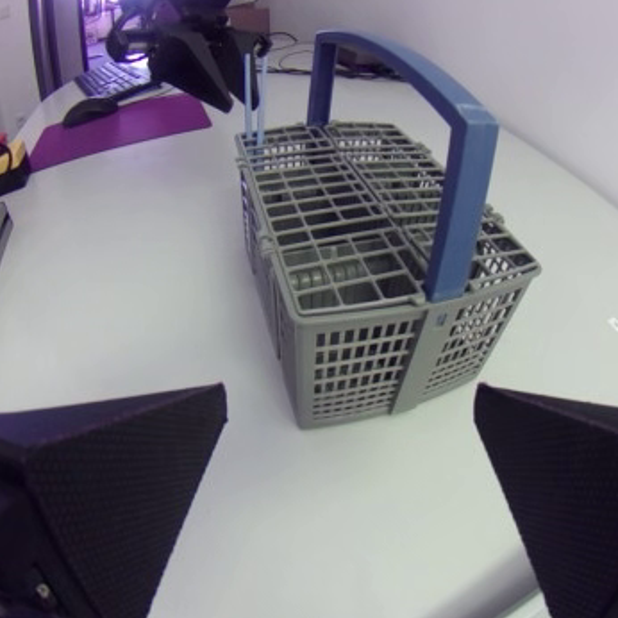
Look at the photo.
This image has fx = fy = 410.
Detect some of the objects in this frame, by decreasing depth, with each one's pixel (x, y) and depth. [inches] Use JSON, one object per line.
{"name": "keyboard", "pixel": [108, 79], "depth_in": 32.2}
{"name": "purple mat", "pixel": [150, 118], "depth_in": 25.2}
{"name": "black computer mouse", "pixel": [88, 109], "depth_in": 24.3}

